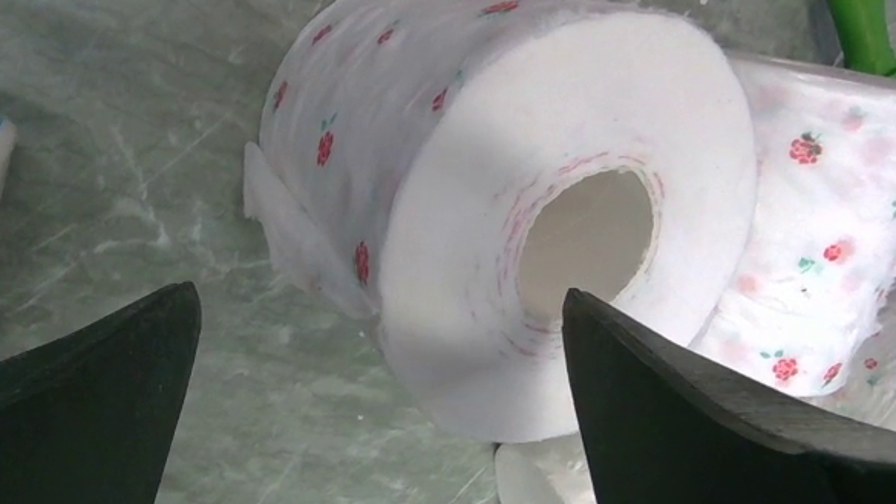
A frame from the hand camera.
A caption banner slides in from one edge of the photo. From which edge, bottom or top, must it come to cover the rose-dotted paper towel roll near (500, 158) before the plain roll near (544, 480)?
top

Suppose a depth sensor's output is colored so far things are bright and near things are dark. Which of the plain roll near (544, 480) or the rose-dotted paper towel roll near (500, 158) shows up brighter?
the plain roll

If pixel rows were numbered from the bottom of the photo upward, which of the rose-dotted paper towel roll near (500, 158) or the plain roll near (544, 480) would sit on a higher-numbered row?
the rose-dotted paper towel roll

